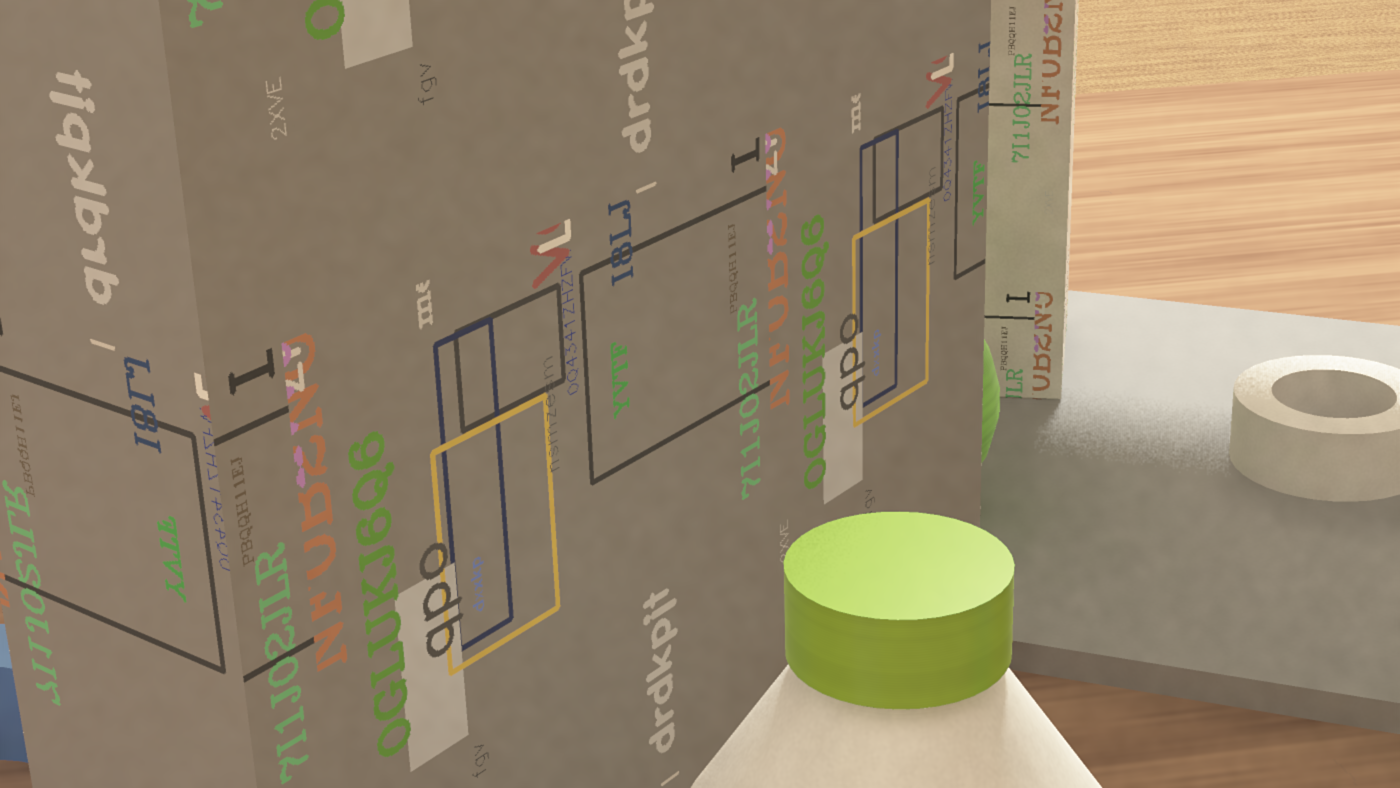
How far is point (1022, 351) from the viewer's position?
0.653m

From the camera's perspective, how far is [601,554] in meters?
0.386

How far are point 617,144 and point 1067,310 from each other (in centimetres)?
37.8

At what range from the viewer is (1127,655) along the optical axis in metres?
0.528

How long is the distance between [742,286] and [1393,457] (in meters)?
0.257

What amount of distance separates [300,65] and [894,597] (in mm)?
105

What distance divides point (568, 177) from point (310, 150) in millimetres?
55

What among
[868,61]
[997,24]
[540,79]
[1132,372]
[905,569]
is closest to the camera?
[905,569]

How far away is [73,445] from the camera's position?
33.2 centimetres

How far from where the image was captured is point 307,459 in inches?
12.81

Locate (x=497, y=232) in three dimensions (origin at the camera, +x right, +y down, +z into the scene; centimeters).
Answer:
(-3.0, -2.4, 34.7)

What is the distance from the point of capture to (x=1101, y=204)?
0.833m

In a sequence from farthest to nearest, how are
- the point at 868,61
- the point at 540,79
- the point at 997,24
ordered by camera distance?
the point at 997,24
the point at 868,61
the point at 540,79

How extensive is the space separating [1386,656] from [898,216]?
0.566ft

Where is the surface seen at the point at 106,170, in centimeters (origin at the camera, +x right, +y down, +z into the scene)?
(-7.8, -2.9, 30.5)

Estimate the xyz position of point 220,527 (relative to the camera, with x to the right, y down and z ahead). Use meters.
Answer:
(-0.065, 0.018, 0.316)

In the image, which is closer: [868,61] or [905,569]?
[905,569]

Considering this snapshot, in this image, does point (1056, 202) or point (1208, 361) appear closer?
point (1056, 202)

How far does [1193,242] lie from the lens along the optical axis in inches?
31.29

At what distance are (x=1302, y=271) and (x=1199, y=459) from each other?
6.71 inches

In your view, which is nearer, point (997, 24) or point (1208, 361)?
point (997, 24)

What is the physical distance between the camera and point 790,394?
0.422 m

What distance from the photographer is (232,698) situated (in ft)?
1.078
